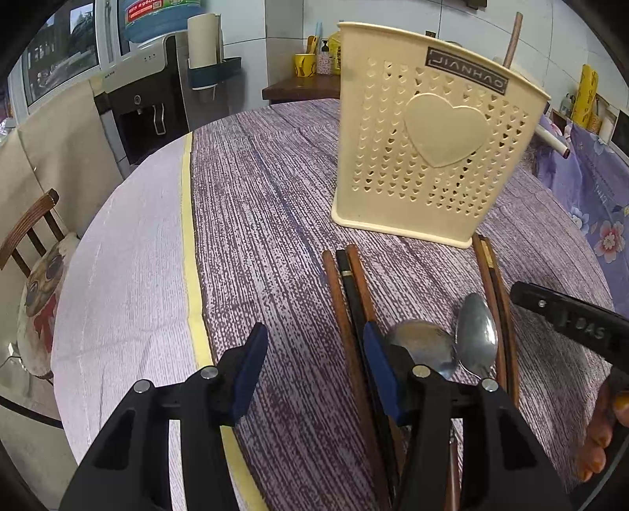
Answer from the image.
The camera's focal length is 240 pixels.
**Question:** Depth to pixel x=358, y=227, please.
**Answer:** ~19.2cm

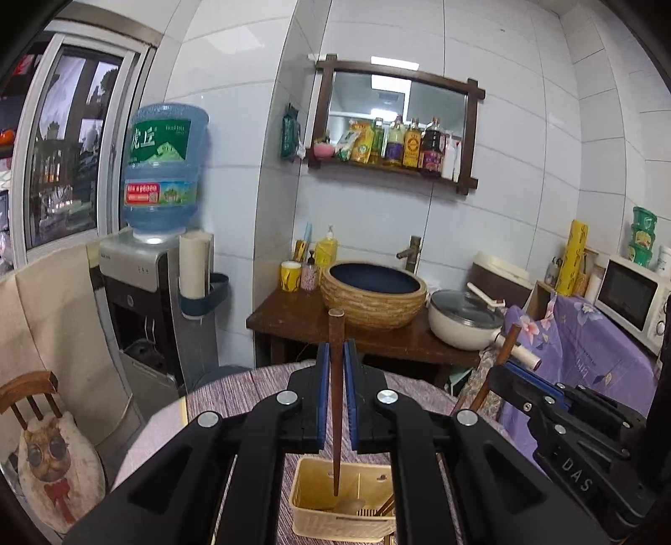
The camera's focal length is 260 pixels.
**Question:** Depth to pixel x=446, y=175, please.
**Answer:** ~90.9cm

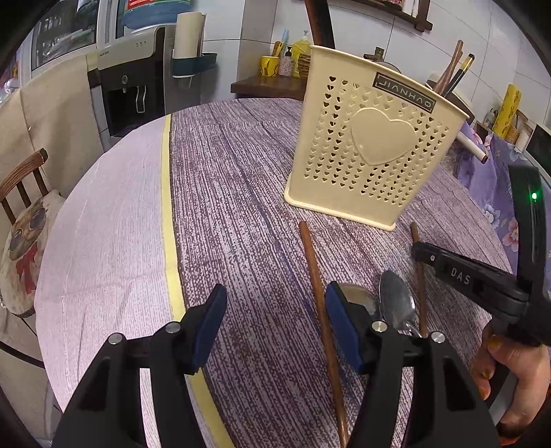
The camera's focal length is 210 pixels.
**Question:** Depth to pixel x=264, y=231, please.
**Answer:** ~18.7cm

